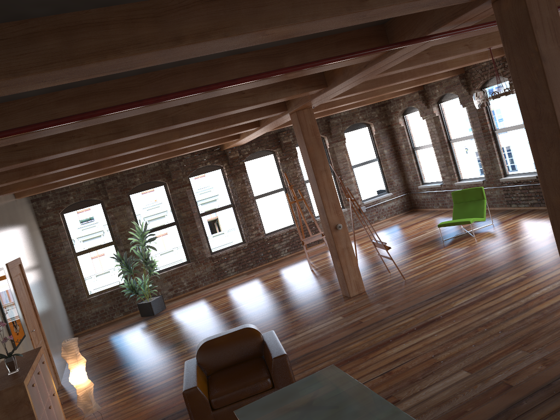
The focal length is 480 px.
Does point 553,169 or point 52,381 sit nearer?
point 553,169

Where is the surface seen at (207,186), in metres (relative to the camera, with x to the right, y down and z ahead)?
(-1.81, -0.04, 12.12)

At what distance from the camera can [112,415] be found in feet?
19.5

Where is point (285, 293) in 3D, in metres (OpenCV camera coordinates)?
(0.11, 1.99, 9.08)

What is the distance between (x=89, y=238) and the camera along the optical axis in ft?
36.6

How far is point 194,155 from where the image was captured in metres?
11.8

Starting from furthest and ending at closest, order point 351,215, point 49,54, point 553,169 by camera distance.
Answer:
1. point 351,215
2. point 553,169
3. point 49,54

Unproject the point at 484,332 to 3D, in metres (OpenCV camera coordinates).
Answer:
(2.20, 1.56, 5.21)

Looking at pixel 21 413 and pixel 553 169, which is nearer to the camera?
pixel 553 169

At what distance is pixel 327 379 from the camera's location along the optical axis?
13.0ft

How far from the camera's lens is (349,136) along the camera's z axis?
1351 centimetres

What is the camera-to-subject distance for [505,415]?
375 cm

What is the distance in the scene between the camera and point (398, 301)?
692 cm

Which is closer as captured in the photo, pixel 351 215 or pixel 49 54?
pixel 49 54

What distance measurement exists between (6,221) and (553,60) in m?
7.54

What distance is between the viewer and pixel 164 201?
11754mm

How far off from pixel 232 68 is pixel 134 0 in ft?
5.70

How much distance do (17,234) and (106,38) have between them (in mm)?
6669

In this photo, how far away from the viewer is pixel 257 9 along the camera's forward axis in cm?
276

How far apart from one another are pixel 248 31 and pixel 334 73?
3.32 meters

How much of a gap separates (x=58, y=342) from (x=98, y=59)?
7.69m

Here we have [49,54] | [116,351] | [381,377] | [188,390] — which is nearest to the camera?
[49,54]

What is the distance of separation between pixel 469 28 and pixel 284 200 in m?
8.79
